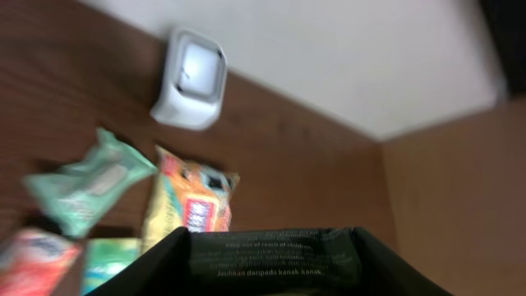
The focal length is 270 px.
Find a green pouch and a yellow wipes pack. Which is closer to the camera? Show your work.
Green pouch: at (77, 192), depth ≈ 29.3 cm
Yellow wipes pack: at (194, 188), depth ≈ 38.2 cm
Compare the depths: 29.3 < 38.2
Closer: green pouch
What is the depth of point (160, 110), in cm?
39.6
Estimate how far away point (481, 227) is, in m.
0.79
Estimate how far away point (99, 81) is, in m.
0.37
